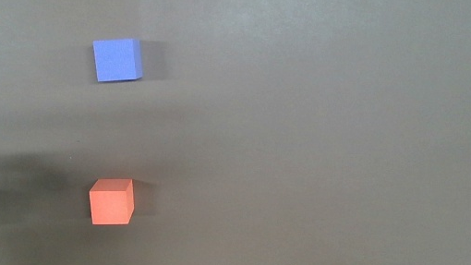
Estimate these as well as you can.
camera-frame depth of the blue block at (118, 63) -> 535 millimetres.
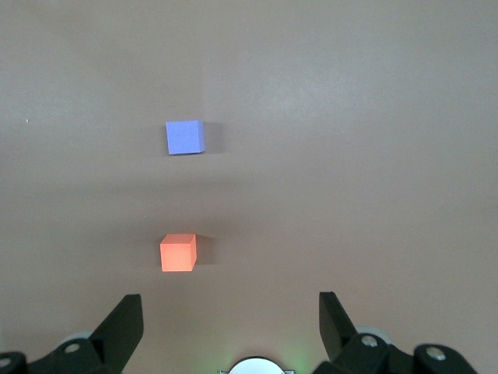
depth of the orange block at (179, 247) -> 608 millimetres.
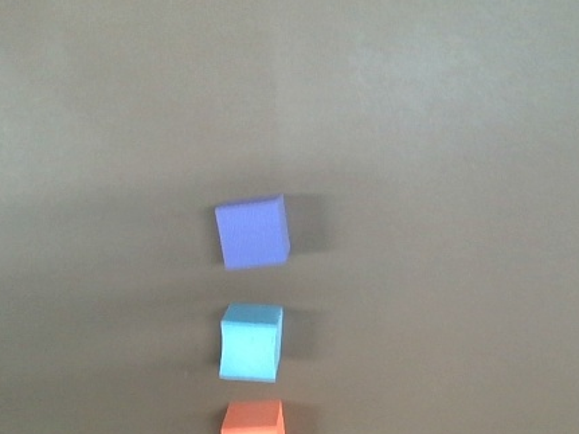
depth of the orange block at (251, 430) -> 564 millimetres.
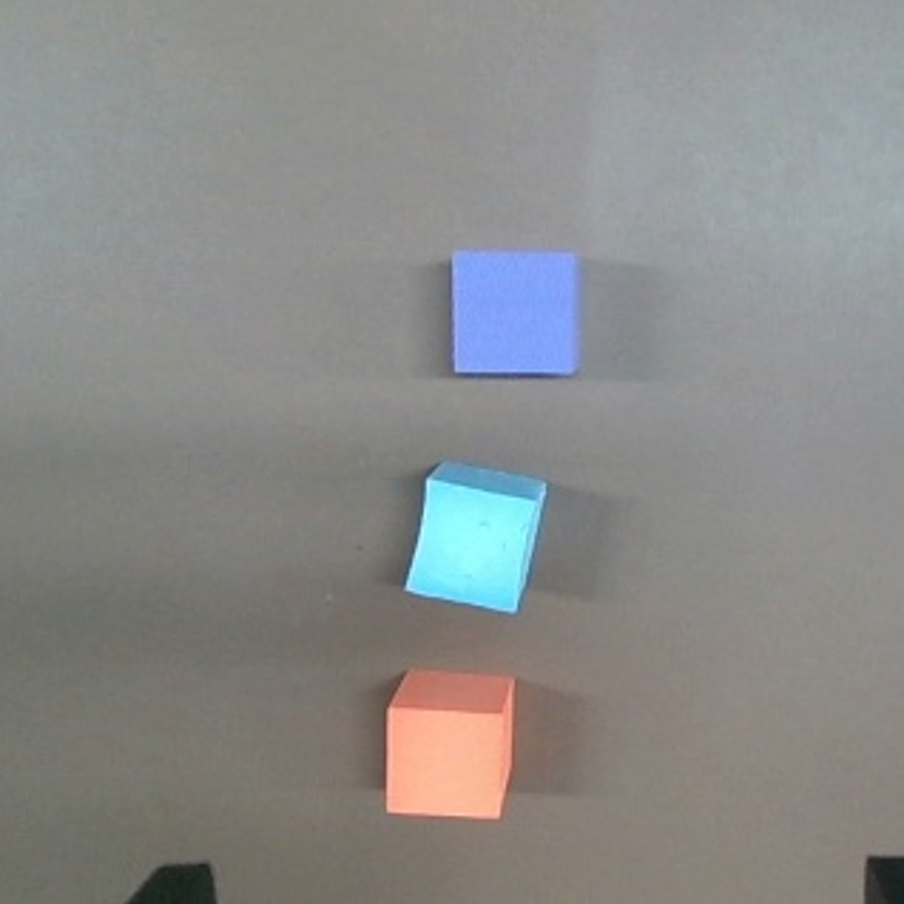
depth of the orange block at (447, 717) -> 585 millimetres.
